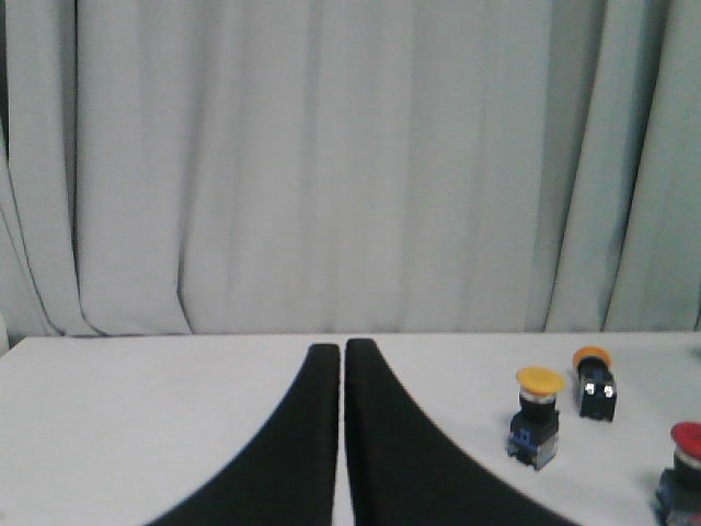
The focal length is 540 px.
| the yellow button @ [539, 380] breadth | 0.037 m. |
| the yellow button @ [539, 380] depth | 0.448 m. |
